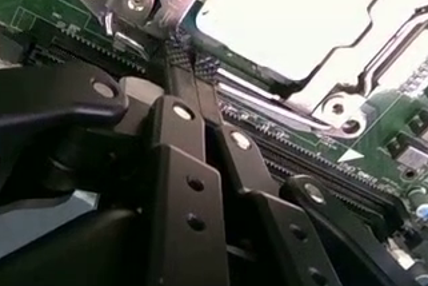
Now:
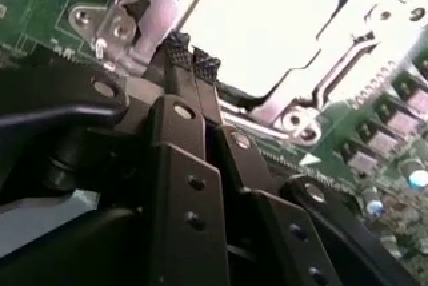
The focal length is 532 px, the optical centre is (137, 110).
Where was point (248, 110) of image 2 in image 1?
[283, 97]
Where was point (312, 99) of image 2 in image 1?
[359, 84]
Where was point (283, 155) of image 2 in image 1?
[320, 150]
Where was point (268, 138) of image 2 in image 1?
[305, 130]
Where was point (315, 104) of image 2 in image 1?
[361, 90]
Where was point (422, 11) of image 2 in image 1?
out of view
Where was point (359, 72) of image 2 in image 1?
[415, 52]
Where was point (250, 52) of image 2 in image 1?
[289, 27]
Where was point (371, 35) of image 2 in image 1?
out of view
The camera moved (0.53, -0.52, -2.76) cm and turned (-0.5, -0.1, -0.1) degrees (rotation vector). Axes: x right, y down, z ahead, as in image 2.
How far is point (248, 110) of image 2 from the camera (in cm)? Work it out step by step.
Match in image 1: (283, 97)
Lens distortion: small
With the camera's turn undone = (283, 97) rotated by (0.5, 0.1, 0.1) degrees = (284, 93)
Parallax in x = 284 - 248 = 36 px
Pixels from centre = 284 - 137 = 147 px
Depth = (focal length * move right - pixels from centre * move ahead) / parallax = (532 * 0.53 - 147 * (-2.76)) / 36 = (281.96 - (-405.72)) / 36 = 687.68 / 36 = 19.1 cm
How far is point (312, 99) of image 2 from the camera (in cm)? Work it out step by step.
Match in image 1: (359, 84)
Lens distortion: small
With the camera's turn undone = (359, 84) rotated by (0.5, 0.1, 0.1) degrees = (360, 80)
Parallax in x = 360 - 312 = 48 px
Pixels from centre = 360 - 137 = 223 px
Depth = (focal length * move right - pixels from centre * move ahead) / parallax = (532 * 0.53 - 223 * (-2.76)) / 48 = (281.96 - (-615.48)) / 48 = 897.44 / 48 = 18.7 cm
